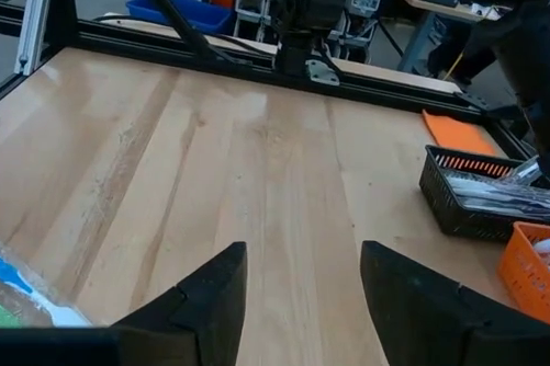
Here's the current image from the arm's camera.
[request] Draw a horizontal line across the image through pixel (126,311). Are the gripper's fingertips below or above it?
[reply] Above
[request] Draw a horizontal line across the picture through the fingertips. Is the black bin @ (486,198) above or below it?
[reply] Above
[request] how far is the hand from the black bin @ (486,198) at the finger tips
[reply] About 367 mm
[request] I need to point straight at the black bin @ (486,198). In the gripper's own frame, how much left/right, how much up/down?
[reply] Right 232 mm / down 87 mm
